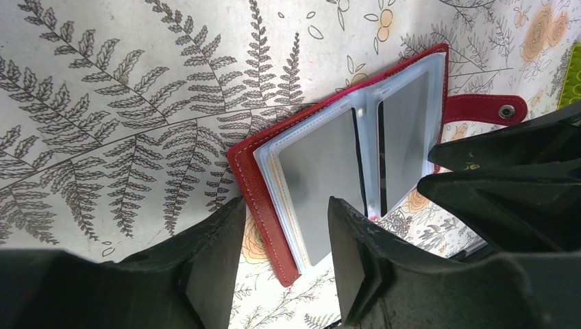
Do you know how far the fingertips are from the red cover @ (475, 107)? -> 6.0 in
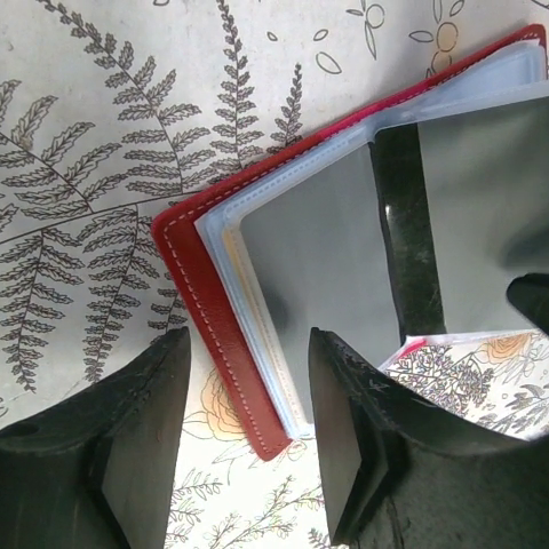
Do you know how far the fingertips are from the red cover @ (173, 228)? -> 1.6 in
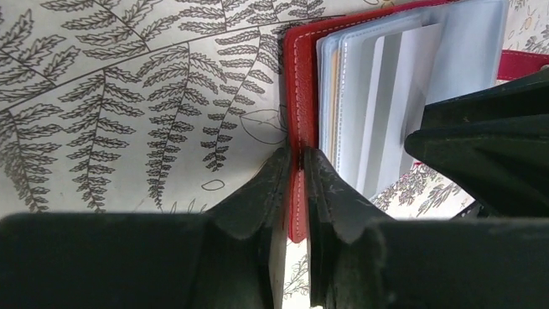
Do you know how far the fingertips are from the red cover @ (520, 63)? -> 7.2 in
